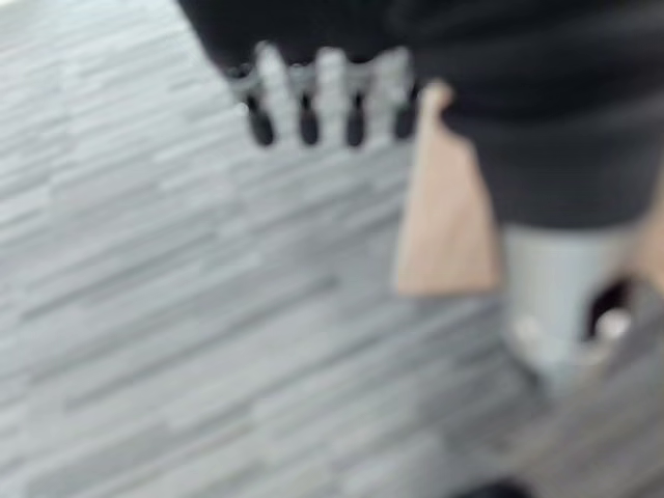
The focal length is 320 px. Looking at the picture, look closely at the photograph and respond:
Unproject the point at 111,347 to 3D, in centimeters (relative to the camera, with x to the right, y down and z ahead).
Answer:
(-33.8, 11.6, 48.4)

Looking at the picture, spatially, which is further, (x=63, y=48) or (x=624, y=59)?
(x=63, y=48)

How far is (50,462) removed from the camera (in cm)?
41.6

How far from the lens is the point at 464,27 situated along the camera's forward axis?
0.224ft

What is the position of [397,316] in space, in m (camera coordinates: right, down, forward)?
(0.079, 0.066, 0.441)

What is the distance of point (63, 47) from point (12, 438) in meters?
1.213

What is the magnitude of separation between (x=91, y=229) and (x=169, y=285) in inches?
9.17

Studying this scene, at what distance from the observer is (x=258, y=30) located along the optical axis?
0.083m

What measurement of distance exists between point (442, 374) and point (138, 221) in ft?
1.905

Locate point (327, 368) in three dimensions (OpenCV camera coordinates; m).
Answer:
(-0.016, 0.130, 0.420)

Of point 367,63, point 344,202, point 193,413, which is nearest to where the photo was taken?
point 367,63

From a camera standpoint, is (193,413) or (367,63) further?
(193,413)

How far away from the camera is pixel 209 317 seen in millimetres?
483

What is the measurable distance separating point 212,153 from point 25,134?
55.4 cm

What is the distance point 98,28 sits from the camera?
3.512 ft

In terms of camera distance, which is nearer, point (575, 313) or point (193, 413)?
point (575, 313)

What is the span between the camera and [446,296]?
44.4 centimetres

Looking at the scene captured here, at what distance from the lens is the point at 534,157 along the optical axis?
107 millimetres

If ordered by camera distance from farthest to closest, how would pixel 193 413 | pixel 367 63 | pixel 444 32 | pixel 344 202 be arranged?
pixel 344 202 > pixel 193 413 > pixel 367 63 > pixel 444 32

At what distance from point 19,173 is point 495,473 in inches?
41.82

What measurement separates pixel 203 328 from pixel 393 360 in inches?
10.88

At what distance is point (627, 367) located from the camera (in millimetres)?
375

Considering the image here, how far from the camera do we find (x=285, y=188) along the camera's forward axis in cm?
59.3
